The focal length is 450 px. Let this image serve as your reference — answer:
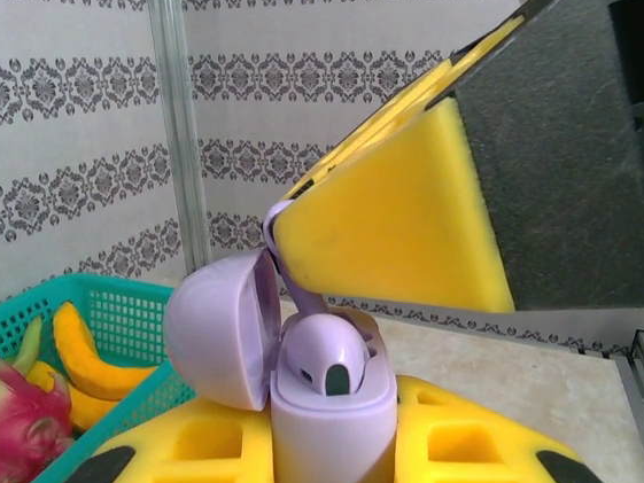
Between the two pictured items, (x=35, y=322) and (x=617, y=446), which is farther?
(x=35, y=322)

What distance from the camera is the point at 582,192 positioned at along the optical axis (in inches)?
2.78

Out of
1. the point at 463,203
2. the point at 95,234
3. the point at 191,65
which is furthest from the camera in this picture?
the point at 191,65

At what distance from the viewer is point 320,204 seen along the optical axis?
0.258ft

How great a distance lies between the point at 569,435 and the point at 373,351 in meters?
0.488

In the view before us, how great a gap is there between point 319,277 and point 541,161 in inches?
1.64

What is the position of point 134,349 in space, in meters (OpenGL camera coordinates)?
(-0.237, -0.137, -0.577)

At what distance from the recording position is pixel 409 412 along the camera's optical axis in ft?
0.238

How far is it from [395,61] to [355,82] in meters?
0.064

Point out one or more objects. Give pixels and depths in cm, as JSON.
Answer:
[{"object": "small purple charging case", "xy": [330, 451], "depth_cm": 6.4}]

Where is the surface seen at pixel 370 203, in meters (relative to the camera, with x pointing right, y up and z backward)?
(0.008, 0.006, -0.074)

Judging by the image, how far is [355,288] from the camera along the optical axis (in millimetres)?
80

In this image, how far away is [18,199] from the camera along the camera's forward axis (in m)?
0.546

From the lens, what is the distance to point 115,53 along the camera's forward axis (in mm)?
649

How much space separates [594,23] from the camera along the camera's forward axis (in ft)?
0.223

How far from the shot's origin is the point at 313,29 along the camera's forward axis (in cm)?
63.9

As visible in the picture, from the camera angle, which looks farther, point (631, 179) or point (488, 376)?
point (488, 376)

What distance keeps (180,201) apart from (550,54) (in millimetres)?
799
